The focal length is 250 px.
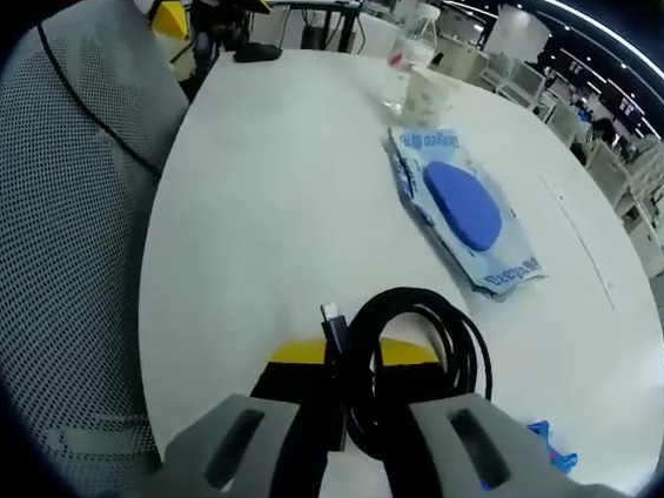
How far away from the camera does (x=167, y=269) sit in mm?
149

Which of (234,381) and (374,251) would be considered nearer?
(234,381)

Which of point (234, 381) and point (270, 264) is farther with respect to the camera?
point (270, 264)

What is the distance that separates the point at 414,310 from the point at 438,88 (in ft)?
0.809

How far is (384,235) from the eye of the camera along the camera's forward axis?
19.5 centimetres

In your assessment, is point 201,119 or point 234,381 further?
point 201,119

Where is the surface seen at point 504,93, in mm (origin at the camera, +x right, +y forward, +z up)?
(2028, 1984, 1844)

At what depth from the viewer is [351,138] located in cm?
26.1

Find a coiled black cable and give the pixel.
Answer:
[414,355]

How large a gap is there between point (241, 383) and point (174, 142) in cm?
24.6

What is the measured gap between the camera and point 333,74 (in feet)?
1.217

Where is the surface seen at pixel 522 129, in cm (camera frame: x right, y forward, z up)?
(50.5, 46.2, 31.5)

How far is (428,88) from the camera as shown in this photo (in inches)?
9.09

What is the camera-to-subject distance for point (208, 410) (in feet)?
0.356

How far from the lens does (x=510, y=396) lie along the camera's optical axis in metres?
0.132

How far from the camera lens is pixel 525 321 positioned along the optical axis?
17.0 cm

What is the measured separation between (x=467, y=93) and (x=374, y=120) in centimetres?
44.2

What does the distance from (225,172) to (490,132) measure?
46.7 centimetres
